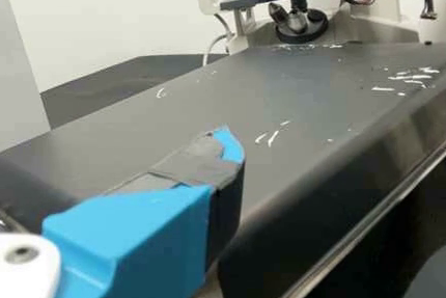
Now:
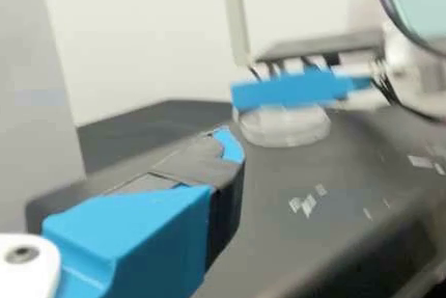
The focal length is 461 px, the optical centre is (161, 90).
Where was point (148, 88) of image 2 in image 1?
[116, 45]
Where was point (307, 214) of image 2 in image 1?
[269, 143]
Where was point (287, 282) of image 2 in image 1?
[253, 207]
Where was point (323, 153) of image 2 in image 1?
[288, 87]
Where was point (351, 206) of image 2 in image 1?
[315, 133]
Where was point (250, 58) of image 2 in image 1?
[216, 5]
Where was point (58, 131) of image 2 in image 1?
[18, 85]
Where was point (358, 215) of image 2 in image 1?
[321, 140]
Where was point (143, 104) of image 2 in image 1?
[112, 61]
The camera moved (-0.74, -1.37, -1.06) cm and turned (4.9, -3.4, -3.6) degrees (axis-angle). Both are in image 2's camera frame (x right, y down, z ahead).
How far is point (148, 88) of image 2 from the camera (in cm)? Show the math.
Match in image 1: (116, 45)
Lens distortion: small
Without the rotation = (116, 45) rotated by (-4.9, 3.4, 3.6) degrees = (145, 83)
Parallax in y = 83 - 88 = -5 px, too small to triangulate
Estimated depth ≈ 129.6 cm
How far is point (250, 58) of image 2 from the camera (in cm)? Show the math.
Match in image 1: (216, 5)
Lens distortion: small
Without the rotation = (216, 5) rotated by (-4.9, 3.4, 3.6) degrees = (247, 49)
Parallax in y = 49 - 58 = -9 px, too small to triangulate
Estimated depth ≈ 69.4 cm
